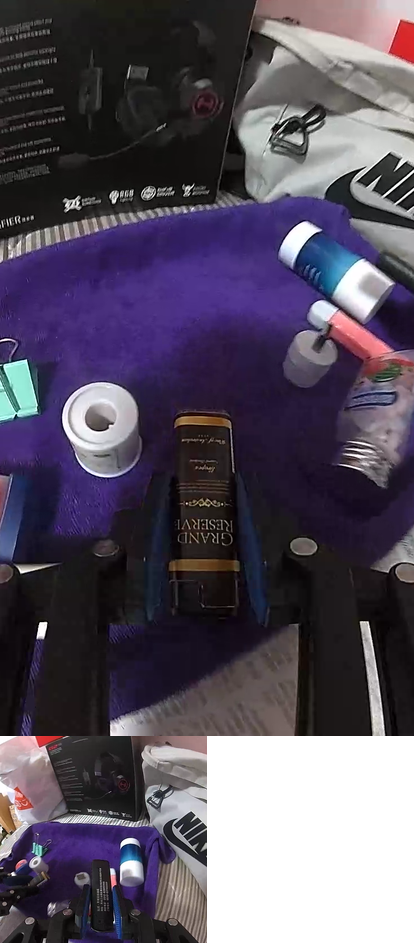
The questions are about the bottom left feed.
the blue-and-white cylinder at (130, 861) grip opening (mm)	35
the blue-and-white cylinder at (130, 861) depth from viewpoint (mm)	177
